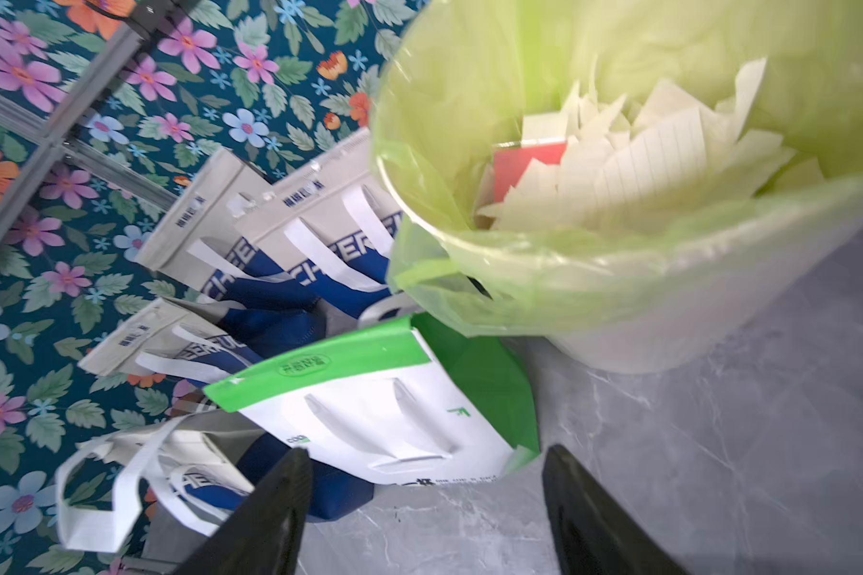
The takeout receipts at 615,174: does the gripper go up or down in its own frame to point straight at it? Up.
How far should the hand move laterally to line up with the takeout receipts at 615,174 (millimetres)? Right by 150 millimetres.
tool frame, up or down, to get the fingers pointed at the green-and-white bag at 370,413 Down.
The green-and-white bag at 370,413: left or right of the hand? Left.
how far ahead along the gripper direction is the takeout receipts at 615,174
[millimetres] Approx. 195 millimetres.
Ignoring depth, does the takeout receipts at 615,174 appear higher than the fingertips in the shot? Yes.
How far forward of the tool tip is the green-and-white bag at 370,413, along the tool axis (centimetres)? Approx. 11.3 centimetres.
